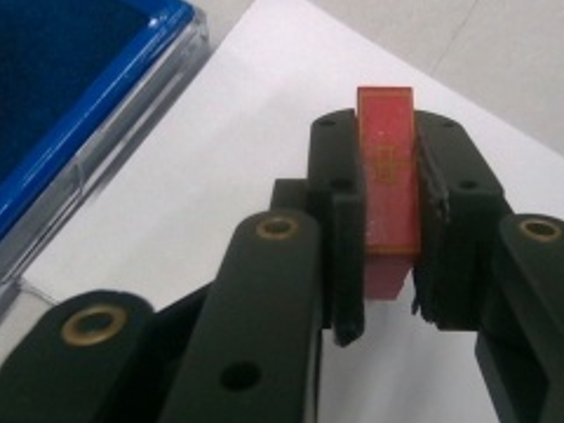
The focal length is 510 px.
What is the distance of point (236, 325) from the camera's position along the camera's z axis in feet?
0.20

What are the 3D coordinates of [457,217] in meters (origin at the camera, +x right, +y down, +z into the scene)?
(0.029, 0.001, 0.080)

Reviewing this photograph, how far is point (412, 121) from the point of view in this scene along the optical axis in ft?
0.34

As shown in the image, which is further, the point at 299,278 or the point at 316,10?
the point at 316,10

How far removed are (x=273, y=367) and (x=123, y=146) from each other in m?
0.10

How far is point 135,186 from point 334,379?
6.9 centimetres

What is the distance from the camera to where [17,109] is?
12.6 cm

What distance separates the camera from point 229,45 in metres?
0.15

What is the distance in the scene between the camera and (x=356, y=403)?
0.392 feet

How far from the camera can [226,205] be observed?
133 millimetres

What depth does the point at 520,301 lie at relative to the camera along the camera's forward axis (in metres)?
0.07

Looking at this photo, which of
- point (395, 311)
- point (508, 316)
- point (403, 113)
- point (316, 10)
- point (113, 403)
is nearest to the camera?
point (113, 403)

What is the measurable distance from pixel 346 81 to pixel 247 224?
79 mm

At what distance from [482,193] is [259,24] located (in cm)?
9.5

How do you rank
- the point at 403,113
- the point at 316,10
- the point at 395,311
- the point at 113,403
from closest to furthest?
the point at 113,403
the point at 403,113
the point at 395,311
the point at 316,10

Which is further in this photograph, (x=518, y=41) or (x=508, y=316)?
(x=518, y=41)

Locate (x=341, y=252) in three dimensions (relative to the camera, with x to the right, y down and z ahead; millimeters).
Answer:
(10, 7, 86)

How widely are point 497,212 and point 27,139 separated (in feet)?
0.34

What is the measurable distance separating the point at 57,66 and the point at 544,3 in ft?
0.48

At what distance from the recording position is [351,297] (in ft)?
0.29

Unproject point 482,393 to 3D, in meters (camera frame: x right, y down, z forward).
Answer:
(0.049, 0.045, 0.120)

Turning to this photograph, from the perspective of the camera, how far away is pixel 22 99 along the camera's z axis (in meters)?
0.13

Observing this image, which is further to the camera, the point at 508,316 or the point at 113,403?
the point at 508,316
